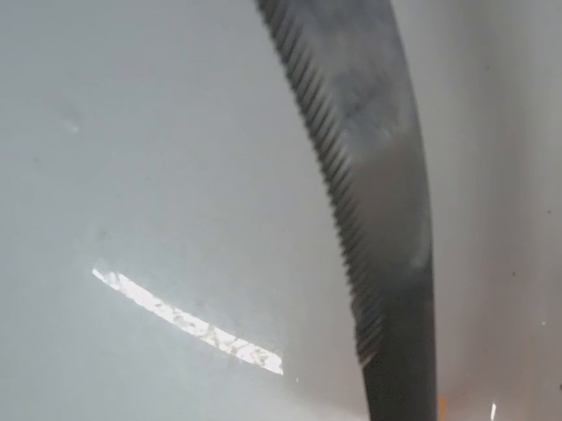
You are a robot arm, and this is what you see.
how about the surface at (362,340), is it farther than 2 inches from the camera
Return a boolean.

True

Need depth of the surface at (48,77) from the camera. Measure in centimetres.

10.3 centimetres.

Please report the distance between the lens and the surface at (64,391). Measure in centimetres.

11.7 centimetres.

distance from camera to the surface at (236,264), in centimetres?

10.4 centimetres.

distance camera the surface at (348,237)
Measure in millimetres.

62 millimetres.

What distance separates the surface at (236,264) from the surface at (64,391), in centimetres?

5.5 centimetres.

